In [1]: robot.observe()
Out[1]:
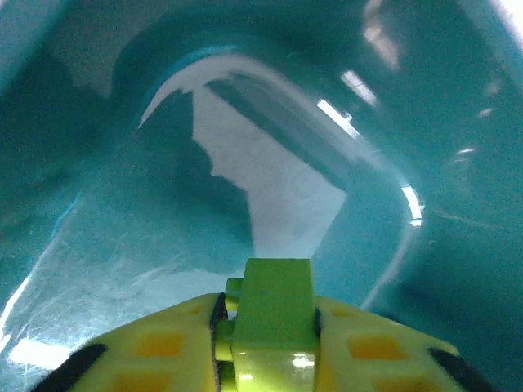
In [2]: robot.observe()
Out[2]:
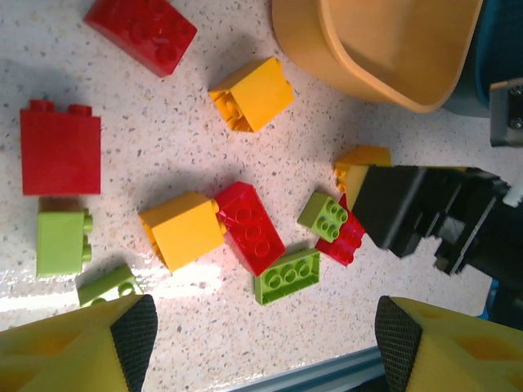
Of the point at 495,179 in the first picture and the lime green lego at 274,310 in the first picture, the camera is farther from the point at 495,179 in the first picture.
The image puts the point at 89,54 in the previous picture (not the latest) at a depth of 3.7 inches.
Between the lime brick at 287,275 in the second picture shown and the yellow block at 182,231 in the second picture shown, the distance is 4.9 inches.
